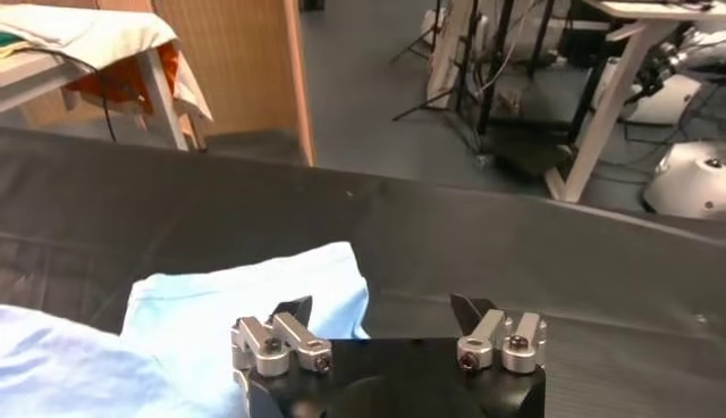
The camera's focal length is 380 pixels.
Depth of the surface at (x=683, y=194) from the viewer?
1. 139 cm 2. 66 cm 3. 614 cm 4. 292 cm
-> 1. 139 cm
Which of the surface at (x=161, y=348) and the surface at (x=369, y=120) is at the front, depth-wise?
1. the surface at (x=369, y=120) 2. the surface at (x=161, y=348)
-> 2. the surface at (x=161, y=348)
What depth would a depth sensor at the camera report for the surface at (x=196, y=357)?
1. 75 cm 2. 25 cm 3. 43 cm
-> 2. 25 cm
